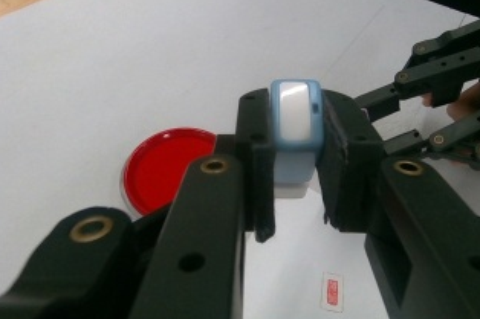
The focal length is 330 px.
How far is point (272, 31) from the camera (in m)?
0.36
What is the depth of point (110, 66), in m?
0.30
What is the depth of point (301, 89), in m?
0.11
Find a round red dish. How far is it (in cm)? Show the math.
Position in the image: (164, 154)
Edges: (130, 203), (191, 128)
Apparent size = √((191 - 130)² + (203 - 128)²) = 97 px
Real size ≈ 6.8 cm
Distance from the camera = focal length · real size / apparent size = 330 · 6.8 / 97 = 23.1 cm
